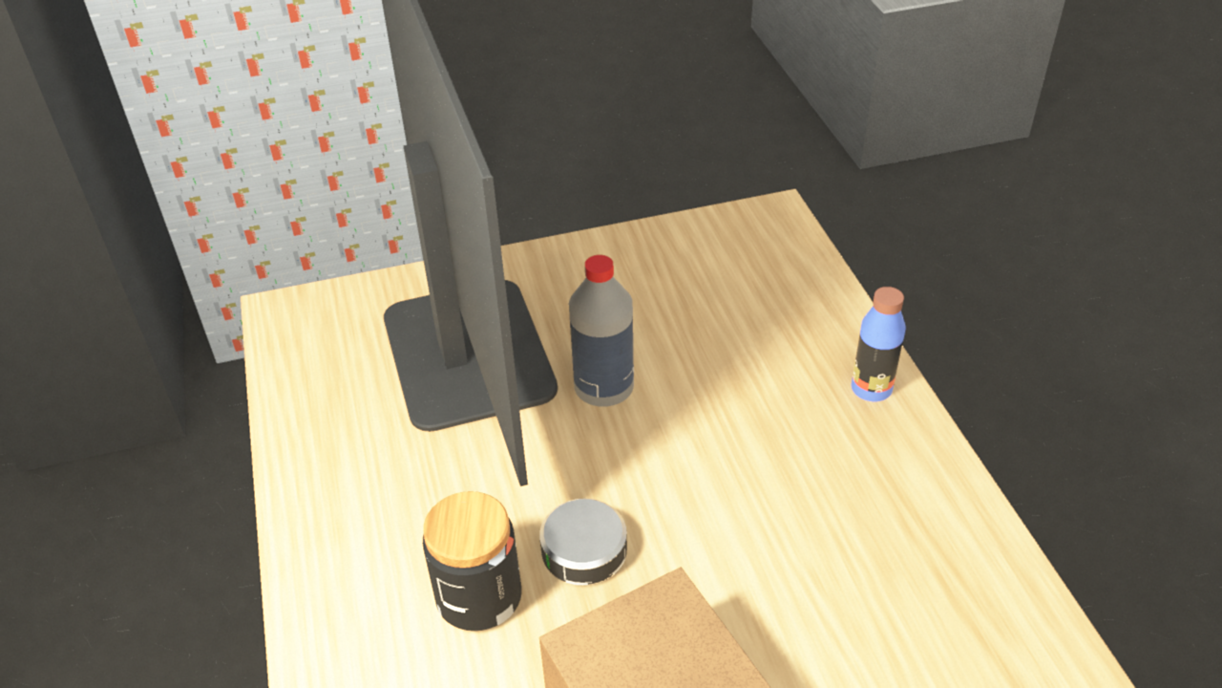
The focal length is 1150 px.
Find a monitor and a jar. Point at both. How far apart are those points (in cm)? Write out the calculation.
Monitor: at (456, 263), depth ~ 118.8 cm
Jar: at (472, 561), depth ~ 100.5 cm
Offset in the image plane ~ 27.6 cm
Depth offset = 118.8 - 100.5 = 18.3 cm
Distance = sqrt(offset in the image plane**2 + depth offset**2) = sqrt(27.6**2 + 18.3**2) = 33.1 cm
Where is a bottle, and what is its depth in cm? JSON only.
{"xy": [879, 346], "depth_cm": 122.3}
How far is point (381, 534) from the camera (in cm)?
116.5
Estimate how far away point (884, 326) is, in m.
1.21
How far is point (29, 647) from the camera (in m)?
1.79
